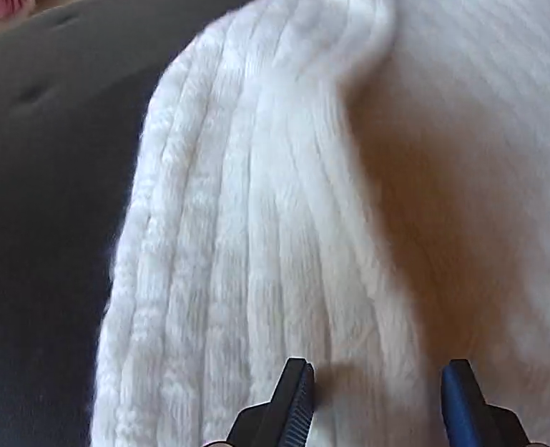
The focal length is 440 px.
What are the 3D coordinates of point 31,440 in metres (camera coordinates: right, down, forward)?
(-0.099, 0.078, 0.135)

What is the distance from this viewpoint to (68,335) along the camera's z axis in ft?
0.525

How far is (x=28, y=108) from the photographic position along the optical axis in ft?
0.892

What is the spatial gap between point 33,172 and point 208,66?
11.5 cm

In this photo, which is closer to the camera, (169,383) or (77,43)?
(169,383)

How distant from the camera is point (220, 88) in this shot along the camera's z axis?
0.697 feet

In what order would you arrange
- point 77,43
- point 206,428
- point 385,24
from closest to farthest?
point 206,428
point 385,24
point 77,43

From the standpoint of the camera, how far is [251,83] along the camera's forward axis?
0.690 feet

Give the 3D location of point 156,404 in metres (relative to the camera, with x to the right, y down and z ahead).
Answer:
(-0.039, 0.054, 0.124)

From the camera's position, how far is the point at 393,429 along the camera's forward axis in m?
0.106

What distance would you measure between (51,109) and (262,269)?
21.2 cm

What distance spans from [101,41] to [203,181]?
0.728 ft

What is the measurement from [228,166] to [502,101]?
141 millimetres

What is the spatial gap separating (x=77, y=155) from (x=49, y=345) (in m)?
0.110

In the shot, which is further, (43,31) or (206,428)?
(43,31)

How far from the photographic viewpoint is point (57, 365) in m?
0.153

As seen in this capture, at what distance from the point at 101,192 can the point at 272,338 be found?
0.405 ft

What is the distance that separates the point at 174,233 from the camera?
0.163 metres

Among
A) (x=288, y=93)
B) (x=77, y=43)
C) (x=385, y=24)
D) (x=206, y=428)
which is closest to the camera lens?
(x=206, y=428)

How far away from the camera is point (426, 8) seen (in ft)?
0.869

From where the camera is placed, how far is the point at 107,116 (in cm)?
24.4

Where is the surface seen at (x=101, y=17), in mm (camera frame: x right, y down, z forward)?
(-166, -184, 349)

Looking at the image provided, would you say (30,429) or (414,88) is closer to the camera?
(30,429)
